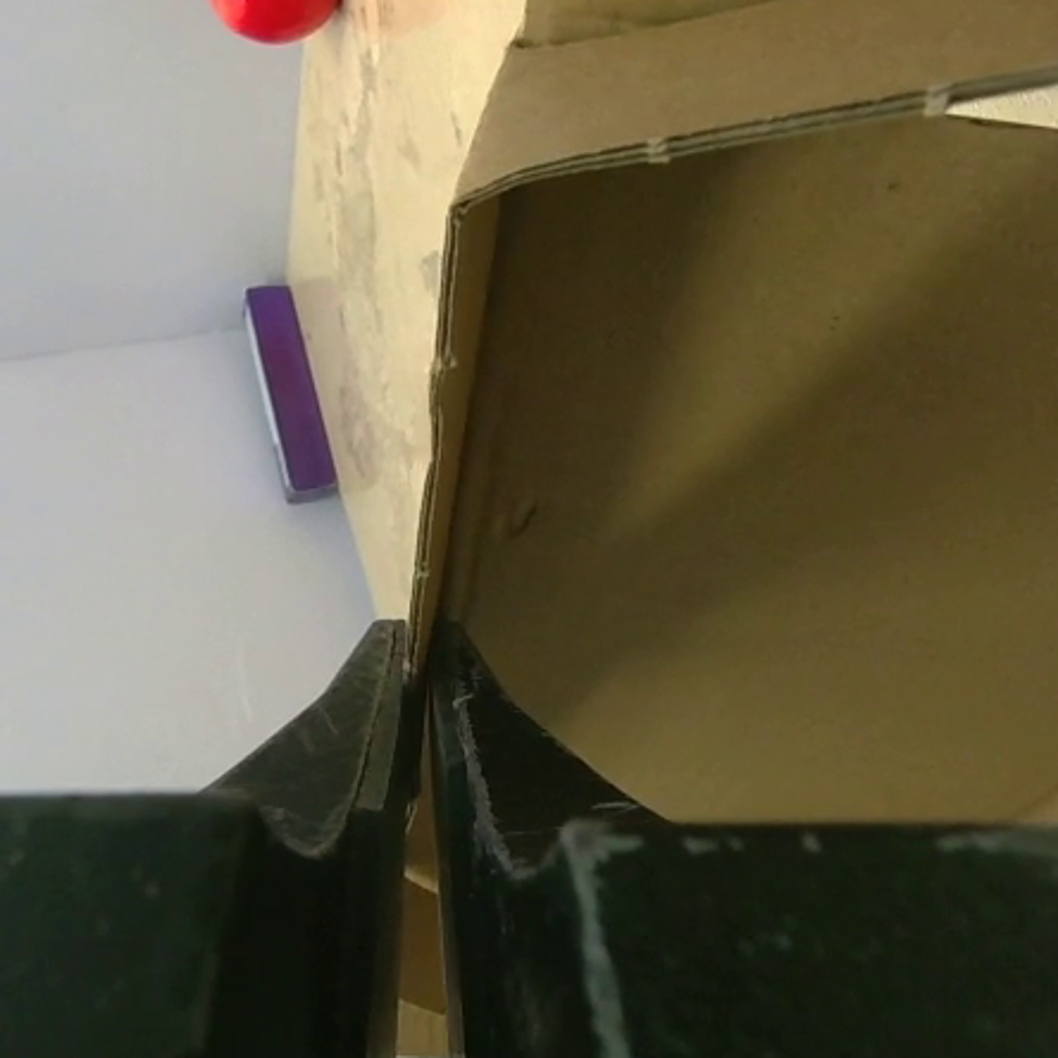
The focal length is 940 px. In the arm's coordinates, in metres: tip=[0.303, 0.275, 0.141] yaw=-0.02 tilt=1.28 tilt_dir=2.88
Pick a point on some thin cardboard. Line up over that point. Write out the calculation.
Thin cardboard: at (799, 492)
Where the gripper would land: (816, 558)
Gap right in the picture: about -0.006 m
Gap up in the picture: about 0.011 m
Picture right, in the arm's axes = (cos(yaw), sin(yaw)) = (cos(-0.02), sin(-0.02)) = (1.000, -0.020)
Picture up, in the arm's axes = (-sin(yaw), cos(yaw)) = (0.020, 1.000)
Move = gap right * picture right + gap up * picture up = -0.006 * (1.000, -0.020) + 0.011 * (0.020, 1.000) = (-0.006, 0.011) m
New position = tip + move = (0.303, 0.275) + (-0.006, 0.011) = (0.297, 0.286) m
Distance to move = sqrt((-0.006)^2 + 0.011^2) = 0.013 m
Lined up before moving (within 0.02 m)? 0.013 < 0.02, so yes
